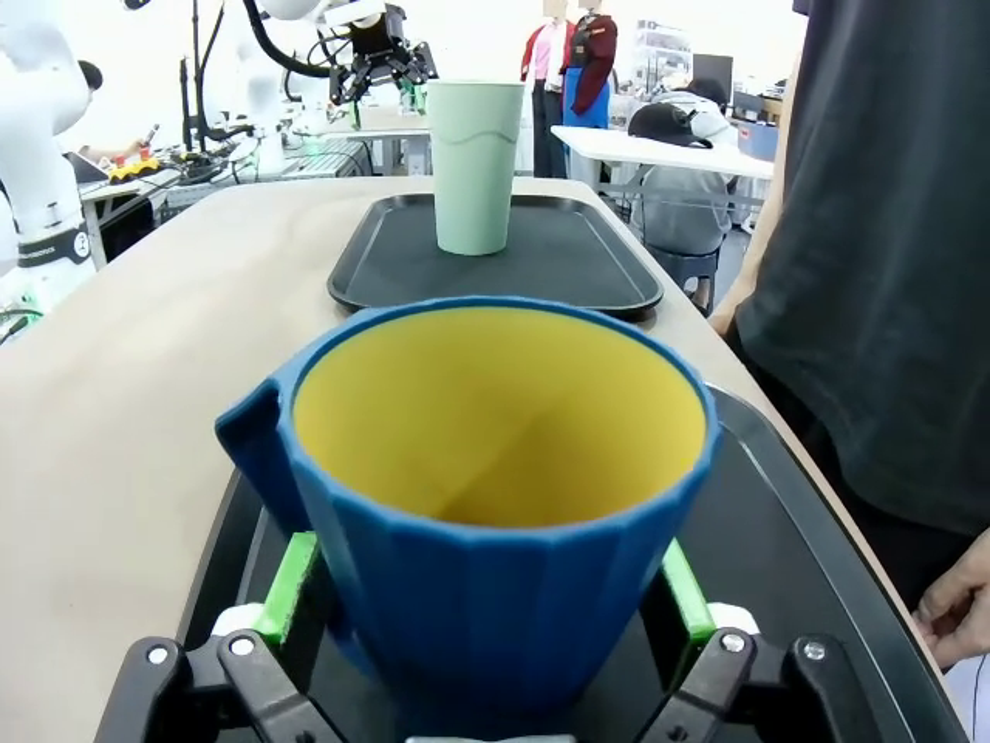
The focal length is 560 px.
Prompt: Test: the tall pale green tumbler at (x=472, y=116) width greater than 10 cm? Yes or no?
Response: no

